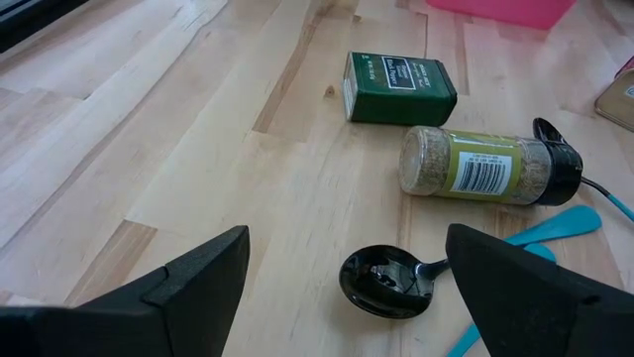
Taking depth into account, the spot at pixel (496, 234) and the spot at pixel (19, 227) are 0.29 meters apart.
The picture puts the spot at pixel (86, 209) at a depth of 0.19 meters.
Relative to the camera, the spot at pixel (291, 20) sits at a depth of 0.35 meters.
